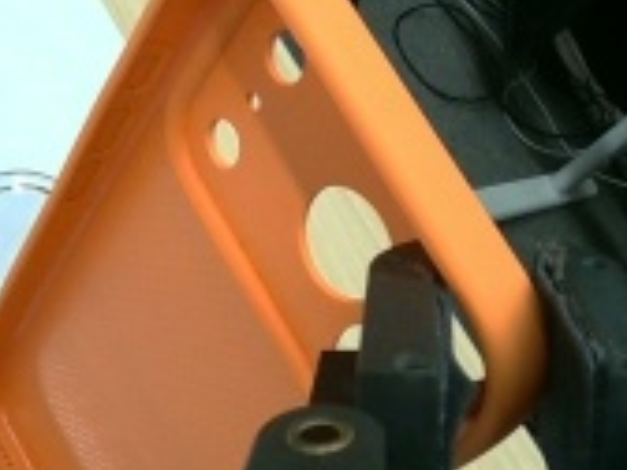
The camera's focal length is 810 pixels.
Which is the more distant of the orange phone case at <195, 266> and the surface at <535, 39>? The surface at <535, 39>, it's more distant.
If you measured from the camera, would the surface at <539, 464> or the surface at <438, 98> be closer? The surface at <539, 464> is nearer.
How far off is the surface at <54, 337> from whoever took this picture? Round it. Around 0.18 m.
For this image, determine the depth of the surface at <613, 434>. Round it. Somewhere near 0.07 m.
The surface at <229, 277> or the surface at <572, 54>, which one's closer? The surface at <229, 277>.
